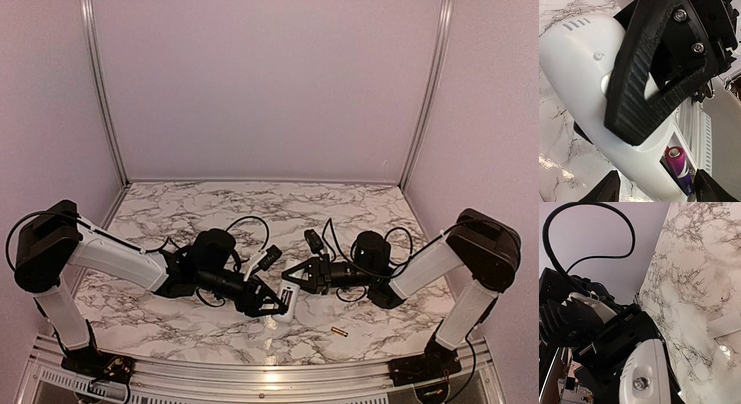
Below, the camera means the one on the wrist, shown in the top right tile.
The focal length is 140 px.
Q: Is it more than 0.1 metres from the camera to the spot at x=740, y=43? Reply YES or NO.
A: YES.
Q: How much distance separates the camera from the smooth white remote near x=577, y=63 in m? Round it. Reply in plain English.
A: From where the picture was taken, the smooth white remote near x=577, y=63 is about 0.04 metres away.
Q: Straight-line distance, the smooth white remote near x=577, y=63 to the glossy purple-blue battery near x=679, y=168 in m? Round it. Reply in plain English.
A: The real-world distance between the smooth white remote near x=577, y=63 and the glossy purple-blue battery near x=679, y=168 is approximately 0.07 metres.
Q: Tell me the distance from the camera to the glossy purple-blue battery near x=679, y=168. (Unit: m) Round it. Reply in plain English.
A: The glossy purple-blue battery near x=679, y=168 has a depth from the camera of 0.07 metres.
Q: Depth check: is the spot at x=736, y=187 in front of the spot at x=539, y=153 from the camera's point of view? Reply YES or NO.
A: NO.
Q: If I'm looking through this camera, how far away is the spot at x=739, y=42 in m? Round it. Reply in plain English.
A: The spot at x=739, y=42 lies at roughly 0.26 metres from the camera.
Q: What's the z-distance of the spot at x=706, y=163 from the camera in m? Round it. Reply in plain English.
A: The z-distance from the camera to the spot at x=706, y=163 is 0.27 metres.
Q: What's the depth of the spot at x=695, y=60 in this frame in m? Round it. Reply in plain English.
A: The spot at x=695, y=60 sits 0.08 metres from the camera.
